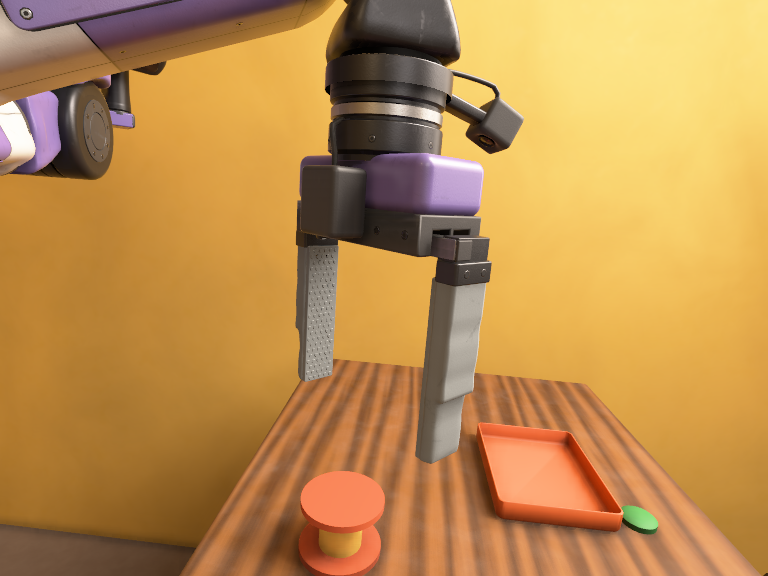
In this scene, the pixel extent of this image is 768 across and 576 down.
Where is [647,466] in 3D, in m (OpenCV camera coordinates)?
(0.459, 0.311, 0.778)

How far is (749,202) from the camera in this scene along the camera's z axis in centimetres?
118.5

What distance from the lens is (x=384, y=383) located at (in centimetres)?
103.2

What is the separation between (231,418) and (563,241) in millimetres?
1135

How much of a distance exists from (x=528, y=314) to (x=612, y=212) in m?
0.356

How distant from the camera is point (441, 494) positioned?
66.0cm

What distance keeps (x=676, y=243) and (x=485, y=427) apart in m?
0.820

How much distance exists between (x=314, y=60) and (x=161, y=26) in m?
1.121

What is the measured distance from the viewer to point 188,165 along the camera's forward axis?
1.265 meters

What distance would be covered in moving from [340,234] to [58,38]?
13.6cm

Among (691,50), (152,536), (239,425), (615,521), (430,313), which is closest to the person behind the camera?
(430,313)

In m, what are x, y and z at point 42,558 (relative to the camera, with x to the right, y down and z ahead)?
(-1.096, 0.868, 1.433)

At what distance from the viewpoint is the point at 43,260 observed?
53.21 inches

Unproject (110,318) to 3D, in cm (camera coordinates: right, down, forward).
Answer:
(-84.2, 9.4, 137.5)

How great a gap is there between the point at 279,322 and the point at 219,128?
22.58 inches

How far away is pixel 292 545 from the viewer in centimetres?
54.4

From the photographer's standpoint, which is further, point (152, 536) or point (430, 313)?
point (152, 536)

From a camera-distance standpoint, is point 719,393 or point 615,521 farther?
point 719,393

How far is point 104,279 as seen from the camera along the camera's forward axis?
4.431 ft

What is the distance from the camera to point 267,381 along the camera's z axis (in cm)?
138.2

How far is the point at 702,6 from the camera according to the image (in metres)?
1.102

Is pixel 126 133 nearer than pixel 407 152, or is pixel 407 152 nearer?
pixel 407 152

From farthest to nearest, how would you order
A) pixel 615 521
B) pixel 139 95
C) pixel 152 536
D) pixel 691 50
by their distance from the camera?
1. pixel 152 536
2. pixel 139 95
3. pixel 691 50
4. pixel 615 521
